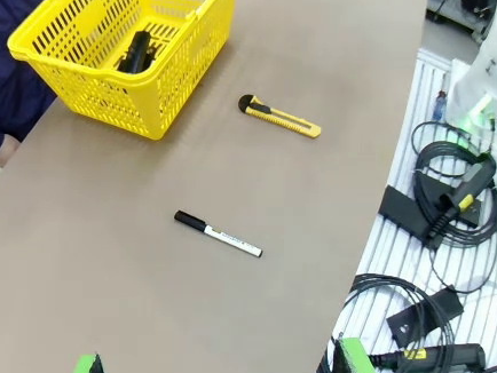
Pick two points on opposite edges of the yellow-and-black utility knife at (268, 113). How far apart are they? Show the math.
Physical size ≈ 14.5 cm
Endpoints: (239, 99), (318, 137)
Size in pixels = √((318 - 239)² + (137 - 99)²) = 88 px
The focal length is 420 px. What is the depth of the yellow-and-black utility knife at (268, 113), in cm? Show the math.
Depth = focal length · physical size / size in pixels = 420 · 14.5 / 88 = 69.2 cm
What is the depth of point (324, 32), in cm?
73.5
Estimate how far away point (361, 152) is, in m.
0.62
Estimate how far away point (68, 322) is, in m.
0.57
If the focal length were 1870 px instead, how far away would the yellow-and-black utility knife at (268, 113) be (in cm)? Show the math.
Depth = focal length · physical size / size in pixels = 1870 · 14.5 / 88 = 308.1 cm
